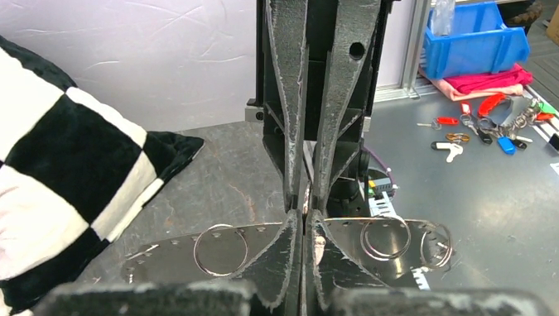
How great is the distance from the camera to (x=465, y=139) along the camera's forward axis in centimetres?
72.5

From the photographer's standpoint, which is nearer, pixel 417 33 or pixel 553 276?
pixel 553 276

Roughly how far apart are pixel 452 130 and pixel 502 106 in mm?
160

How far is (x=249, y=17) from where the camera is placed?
2.386ft

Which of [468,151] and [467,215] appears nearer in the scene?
[467,215]

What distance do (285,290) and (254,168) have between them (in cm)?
66.2

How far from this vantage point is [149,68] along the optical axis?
30.42 inches

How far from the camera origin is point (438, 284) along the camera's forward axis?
514mm

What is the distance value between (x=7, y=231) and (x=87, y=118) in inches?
7.79

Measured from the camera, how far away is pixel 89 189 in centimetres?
56.8

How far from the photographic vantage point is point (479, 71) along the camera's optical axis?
836 millimetres

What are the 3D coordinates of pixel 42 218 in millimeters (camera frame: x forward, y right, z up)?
(523, -330, -86)

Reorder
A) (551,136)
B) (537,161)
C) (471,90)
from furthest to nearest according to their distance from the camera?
(471,90) > (551,136) > (537,161)

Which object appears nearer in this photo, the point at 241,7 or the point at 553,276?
the point at 553,276

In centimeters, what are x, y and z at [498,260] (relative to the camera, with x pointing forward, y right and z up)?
(53.0, 34.7, -16.1)

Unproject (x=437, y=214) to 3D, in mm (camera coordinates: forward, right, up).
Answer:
(604, 278, -100)

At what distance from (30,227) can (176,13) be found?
1.455ft

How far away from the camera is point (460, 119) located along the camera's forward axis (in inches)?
30.46

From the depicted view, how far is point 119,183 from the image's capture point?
0.61m

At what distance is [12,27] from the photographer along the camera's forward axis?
27.12 inches

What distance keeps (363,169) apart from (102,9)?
553mm

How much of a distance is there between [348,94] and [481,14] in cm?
90.0

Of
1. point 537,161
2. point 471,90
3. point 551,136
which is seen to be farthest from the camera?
point 471,90
